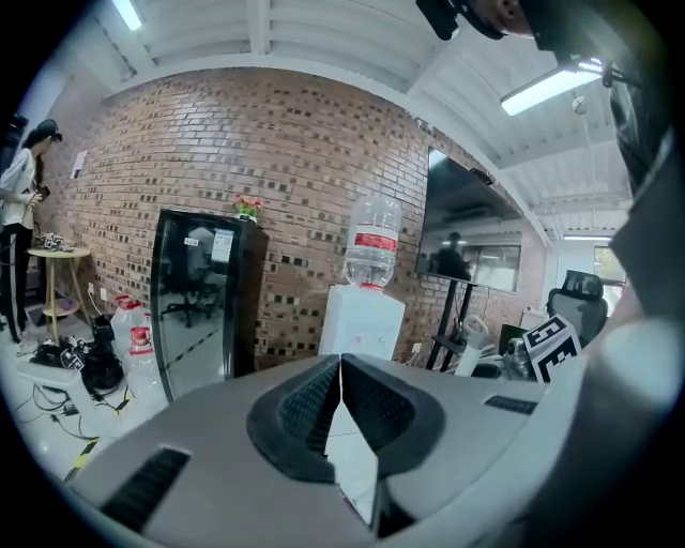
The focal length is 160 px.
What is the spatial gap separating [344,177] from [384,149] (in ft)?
1.52

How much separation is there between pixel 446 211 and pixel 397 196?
0.47 metres

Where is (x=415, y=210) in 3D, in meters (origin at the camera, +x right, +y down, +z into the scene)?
(0.574, -0.521, 1.221)

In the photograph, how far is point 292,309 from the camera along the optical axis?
3.348 ft

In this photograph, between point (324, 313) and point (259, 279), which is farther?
point (324, 313)

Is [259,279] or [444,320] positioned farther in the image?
[444,320]

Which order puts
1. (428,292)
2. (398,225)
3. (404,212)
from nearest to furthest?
(398,225)
(404,212)
(428,292)

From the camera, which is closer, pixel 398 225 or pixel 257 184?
pixel 398 225

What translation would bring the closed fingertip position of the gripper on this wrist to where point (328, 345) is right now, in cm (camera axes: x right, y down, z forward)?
(-9.9, 31.0, 66.3)

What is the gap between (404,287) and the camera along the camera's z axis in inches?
49.43

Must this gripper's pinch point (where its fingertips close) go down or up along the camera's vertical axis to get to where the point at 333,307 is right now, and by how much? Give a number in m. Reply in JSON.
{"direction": "down", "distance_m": 0.119}

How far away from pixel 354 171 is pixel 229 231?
3.055ft

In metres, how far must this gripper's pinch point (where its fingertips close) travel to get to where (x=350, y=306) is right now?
0.56

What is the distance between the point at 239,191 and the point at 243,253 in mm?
627

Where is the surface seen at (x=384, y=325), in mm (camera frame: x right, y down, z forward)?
(179, 244, 718)

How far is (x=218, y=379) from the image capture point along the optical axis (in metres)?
0.51

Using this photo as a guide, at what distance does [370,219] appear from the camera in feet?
2.40

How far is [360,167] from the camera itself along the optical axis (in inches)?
41.38

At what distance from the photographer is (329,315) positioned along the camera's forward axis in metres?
0.87

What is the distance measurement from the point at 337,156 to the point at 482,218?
1.11 m

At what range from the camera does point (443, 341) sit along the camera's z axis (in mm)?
949

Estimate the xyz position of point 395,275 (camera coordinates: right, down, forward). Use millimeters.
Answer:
(383, 17, 1219)

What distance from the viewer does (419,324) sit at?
1.35 metres

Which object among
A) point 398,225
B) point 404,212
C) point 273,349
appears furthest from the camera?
point 404,212

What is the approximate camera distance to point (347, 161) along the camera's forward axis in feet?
3.35

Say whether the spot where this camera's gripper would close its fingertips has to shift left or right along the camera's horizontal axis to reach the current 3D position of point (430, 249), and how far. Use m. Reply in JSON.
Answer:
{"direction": "right", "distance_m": 0.441}

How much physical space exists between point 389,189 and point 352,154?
0.38 metres
